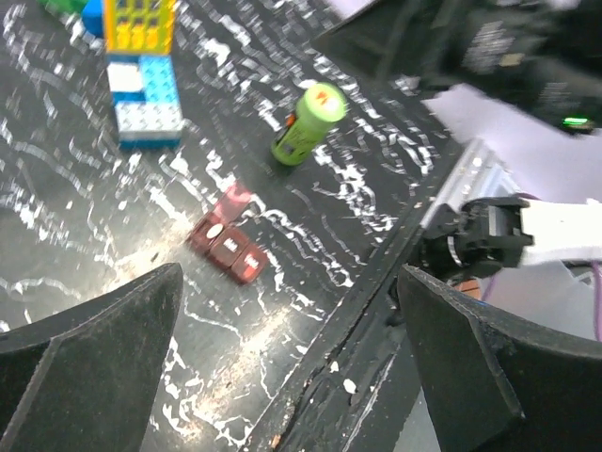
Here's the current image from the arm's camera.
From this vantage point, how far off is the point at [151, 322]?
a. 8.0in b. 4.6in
b.
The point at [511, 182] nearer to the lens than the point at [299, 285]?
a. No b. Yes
a.
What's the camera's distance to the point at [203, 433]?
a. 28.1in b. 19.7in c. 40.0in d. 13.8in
d.
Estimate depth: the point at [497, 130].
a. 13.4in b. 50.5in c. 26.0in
c.
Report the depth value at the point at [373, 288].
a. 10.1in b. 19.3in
b.
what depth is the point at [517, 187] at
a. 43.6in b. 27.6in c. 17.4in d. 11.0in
b.
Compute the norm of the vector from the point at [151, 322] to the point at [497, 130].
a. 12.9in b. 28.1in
b.
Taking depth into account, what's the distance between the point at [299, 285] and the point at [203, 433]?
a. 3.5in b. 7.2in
b.
